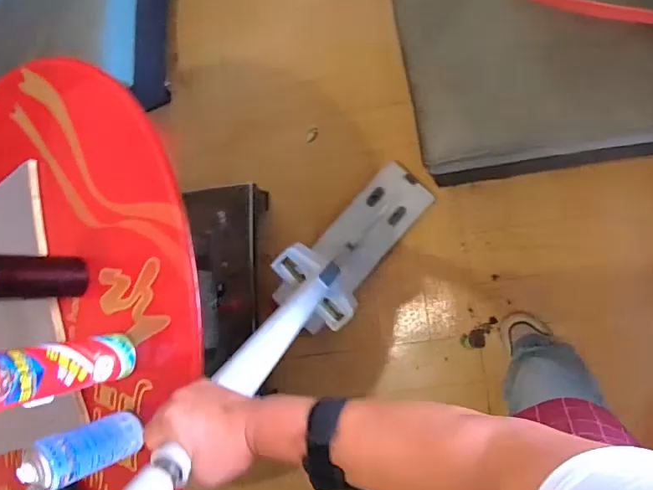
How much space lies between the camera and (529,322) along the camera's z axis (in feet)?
3.519

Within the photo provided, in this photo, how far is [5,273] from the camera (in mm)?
777

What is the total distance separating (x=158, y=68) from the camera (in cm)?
143.2

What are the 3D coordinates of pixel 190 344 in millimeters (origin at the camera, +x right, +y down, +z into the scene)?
(-189, 132, 677)

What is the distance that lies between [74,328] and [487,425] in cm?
67.5

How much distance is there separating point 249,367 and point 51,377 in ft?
0.820

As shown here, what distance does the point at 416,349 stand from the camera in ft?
3.887

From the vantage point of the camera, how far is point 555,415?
1.752 feet

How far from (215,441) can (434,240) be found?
872 mm

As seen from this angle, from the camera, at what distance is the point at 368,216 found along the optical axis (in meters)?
1.193

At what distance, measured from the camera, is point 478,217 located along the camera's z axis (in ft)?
3.749

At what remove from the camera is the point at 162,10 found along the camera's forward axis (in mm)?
1467

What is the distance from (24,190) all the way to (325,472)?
0.715 metres

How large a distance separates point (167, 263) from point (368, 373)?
69.5cm

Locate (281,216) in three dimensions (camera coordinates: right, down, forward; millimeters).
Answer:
(-119, -76, 1353)

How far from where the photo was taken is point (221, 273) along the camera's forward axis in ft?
3.872

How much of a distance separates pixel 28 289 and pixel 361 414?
2.238 feet

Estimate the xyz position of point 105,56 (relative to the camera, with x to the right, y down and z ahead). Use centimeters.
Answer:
(-60.3, -49.6, 121.7)
